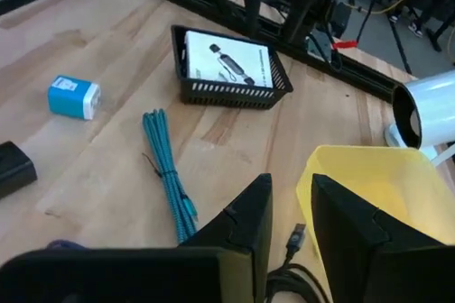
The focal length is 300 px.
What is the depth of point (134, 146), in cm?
31.5
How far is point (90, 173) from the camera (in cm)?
27.8
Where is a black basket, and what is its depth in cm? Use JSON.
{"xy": [201, 91], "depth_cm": 36.4}
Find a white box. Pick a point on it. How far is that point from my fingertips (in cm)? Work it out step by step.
Where the fingertips would meet: at (297, 188), depth ~ 10.9 cm
White box: at (226, 59), depth ~ 38.9 cm
Ahead = object depth - fingertip depth = 38.9 - 10.9 = 28.0 cm
Right of the fingertips ~ -6.7 cm
Down from the fingertips ~ -12.3 cm
Distance = sqrt(ahead**2 + right**2 + down**2) = sqrt(28.0**2 + (-6.7)**2 + (-12.3)**2) = 31.3 cm
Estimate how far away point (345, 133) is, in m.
0.475
